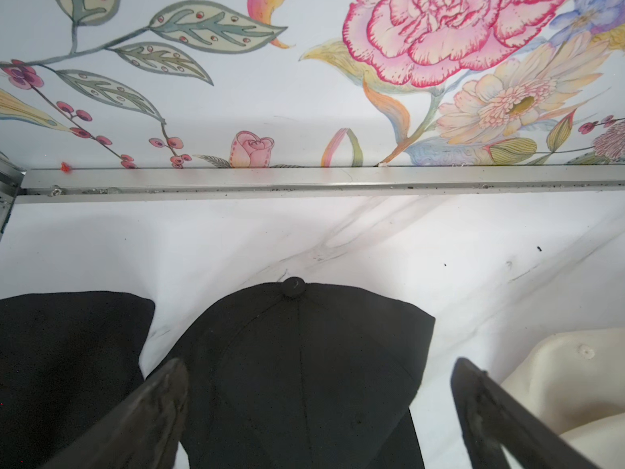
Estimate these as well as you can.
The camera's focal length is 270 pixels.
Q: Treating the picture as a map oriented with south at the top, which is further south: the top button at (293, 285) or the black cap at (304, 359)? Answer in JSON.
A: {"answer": "the top button"}
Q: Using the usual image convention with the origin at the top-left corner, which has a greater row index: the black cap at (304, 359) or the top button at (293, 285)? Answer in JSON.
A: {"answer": "the black cap"}
